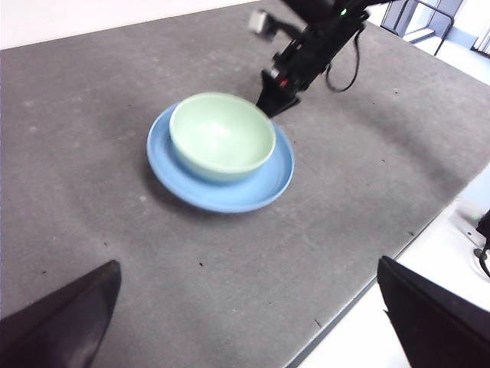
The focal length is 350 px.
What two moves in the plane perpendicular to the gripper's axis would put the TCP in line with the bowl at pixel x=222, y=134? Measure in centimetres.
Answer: Shift 4.5 centimetres to the left and 4.4 centimetres down.
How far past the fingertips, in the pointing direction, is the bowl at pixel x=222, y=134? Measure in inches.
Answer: Roughly 16.6 inches.
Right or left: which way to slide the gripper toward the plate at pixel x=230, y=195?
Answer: Left, no doubt.
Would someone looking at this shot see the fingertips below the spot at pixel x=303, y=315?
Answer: No.
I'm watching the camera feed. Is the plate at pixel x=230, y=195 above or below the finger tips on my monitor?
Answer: The plate at pixel x=230, y=195 appears above the finger tips in the image.
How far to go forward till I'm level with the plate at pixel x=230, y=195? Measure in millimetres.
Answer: Approx. 347 millimetres.
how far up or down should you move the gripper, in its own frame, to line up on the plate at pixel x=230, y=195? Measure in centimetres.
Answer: The gripper should go 11.5 centimetres down.
